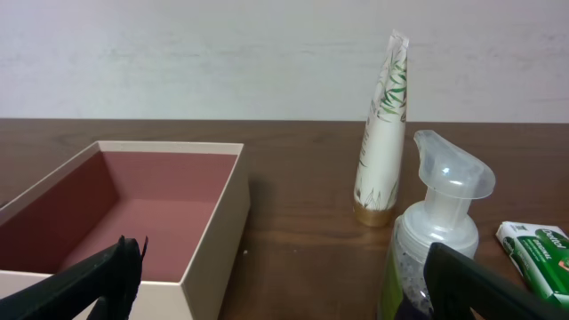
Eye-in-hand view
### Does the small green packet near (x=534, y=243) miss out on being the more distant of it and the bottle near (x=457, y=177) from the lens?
no

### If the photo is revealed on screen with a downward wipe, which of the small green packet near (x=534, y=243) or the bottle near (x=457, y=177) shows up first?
the bottle

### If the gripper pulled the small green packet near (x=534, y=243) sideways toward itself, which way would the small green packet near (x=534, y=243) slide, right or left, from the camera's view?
left

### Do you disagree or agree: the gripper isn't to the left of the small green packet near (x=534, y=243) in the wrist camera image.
disagree

